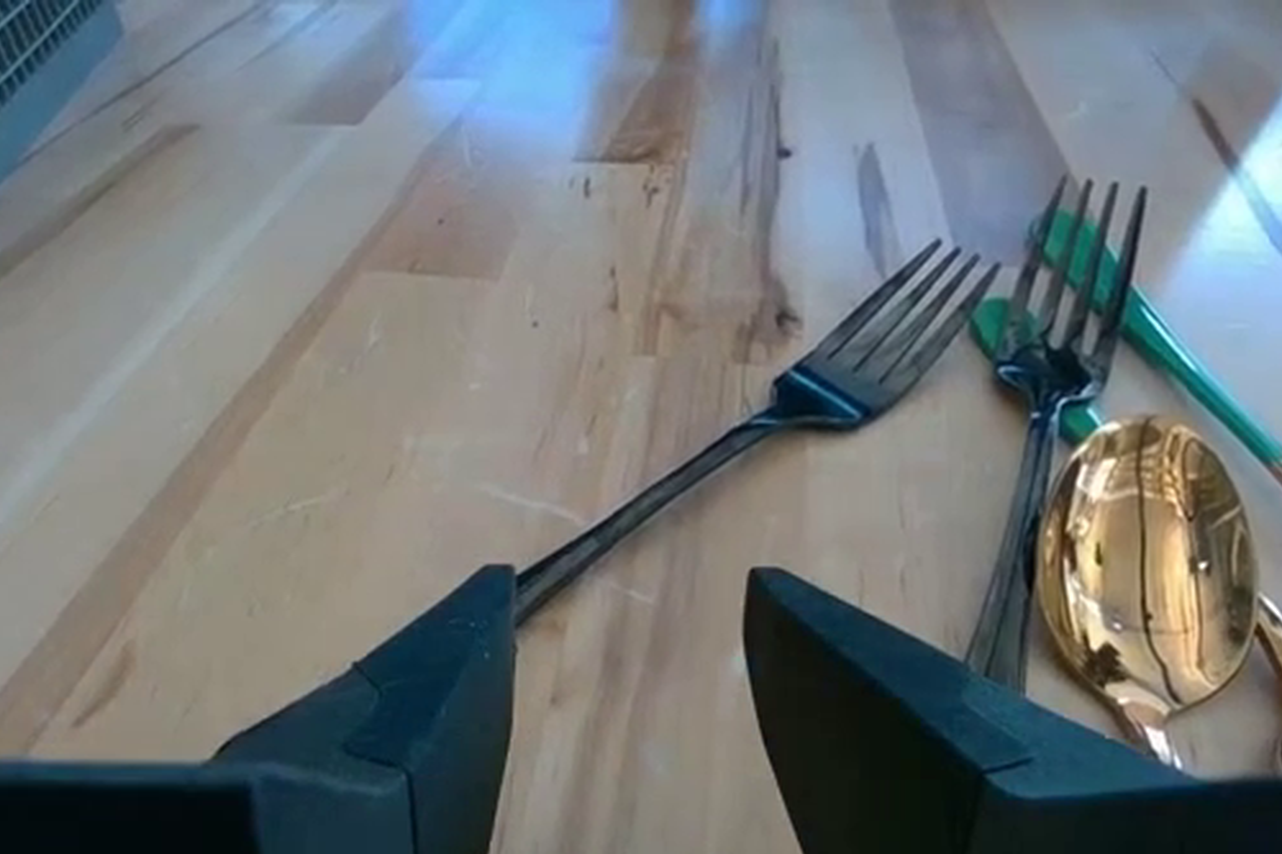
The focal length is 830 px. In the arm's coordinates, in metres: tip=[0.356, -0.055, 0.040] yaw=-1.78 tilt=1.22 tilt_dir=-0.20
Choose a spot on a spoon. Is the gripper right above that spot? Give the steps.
Spoon: at (1147, 555)
Going straight down, the gripper lands at: (608, 779)
Error right in the image ≈ 0.090 m
Error up in the image ≈ 0.023 m
Image right, in the arm's axes = (cos(yaw), sin(yaw)) = (cos(-1.78), sin(-1.78)) = (-0.208, -0.978)
Image up, in the arm's axes = (-sin(yaw), cos(yaw)) = (0.978, -0.208)
Move = error right × image right + error up × image up = 0.090 × (-0.208, -0.978) + 0.023 × (0.978, -0.208) = (0.004, -0.093) m
Goal = tip + move = (0.356, -0.055) + (0.004, -0.093) = (0.360, -0.148) m
Distance to move = √(0.004² + (-0.093)²) = 0.093 m
Lined up (within 0.02 m)? 0.093 ≥ 0.02, so no
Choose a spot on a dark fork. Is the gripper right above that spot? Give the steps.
Dark fork: at (837, 360)
Going straight down, the gripper lands at: (608, 779)
Error right in the image ≈ 0.064 m
Error up in the image ≈ 0.105 m
Image right, in the arm's axes = (cos(yaw), sin(yaw)) = (cos(-1.78), sin(-1.78)) = (-0.208, -0.978)
Image up, in the arm's axes = (-sin(yaw), cos(yaw)) = (0.978, -0.208)
Move = error right × image right + error up × image up = 0.064 × (-0.208, -0.978) + 0.105 × (0.978, -0.208) = (0.089, -0.084) m
Goal = tip + move = (0.356, -0.055) + (0.089, -0.084) = (0.445, -0.139) m
Distance to move = √(0.089² + (-0.084)²) = 0.122 m
Lined up (within 0.02 m)? 0.122 ≥ 0.02, so no
